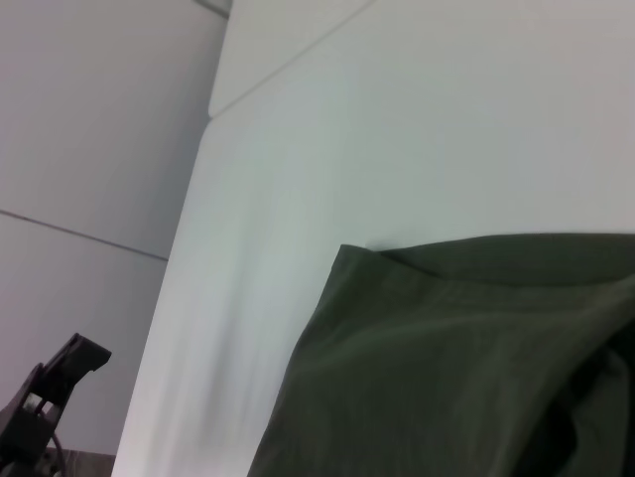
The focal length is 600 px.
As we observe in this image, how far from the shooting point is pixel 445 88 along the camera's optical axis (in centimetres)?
41.7

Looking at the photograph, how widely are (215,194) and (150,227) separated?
0.273 m

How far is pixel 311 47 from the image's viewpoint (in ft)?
2.098

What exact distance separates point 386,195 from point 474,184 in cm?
8.9

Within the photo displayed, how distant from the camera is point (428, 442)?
30.3 cm

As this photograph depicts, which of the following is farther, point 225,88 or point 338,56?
point 225,88

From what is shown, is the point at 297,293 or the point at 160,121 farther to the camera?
the point at 160,121

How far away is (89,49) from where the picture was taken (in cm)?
87.3

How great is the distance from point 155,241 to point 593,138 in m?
0.815

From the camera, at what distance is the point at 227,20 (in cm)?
94.9

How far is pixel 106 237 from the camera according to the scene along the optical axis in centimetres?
96.5

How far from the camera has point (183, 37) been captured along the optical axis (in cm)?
92.6

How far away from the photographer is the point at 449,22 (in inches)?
17.18

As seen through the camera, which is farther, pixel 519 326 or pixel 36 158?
pixel 36 158

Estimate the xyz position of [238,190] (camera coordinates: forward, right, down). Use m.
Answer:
(0.699, -0.098, -0.059)

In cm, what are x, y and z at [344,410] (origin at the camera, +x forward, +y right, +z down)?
(35.2, 1.3, 9.9)

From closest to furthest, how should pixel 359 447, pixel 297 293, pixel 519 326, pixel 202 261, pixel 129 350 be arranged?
pixel 519 326, pixel 359 447, pixel 297 293, pixel 202 261, pixel 129 350

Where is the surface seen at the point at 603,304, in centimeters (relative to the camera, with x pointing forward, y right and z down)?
(26.1, 12.1, 2.7)

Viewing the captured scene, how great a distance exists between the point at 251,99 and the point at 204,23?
262 mm

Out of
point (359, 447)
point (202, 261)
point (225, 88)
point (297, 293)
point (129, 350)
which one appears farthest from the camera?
point (129, 350)

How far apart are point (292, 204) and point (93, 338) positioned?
592 millimetres

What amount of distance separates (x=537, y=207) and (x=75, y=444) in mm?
984

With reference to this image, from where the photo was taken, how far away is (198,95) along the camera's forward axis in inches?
37.84
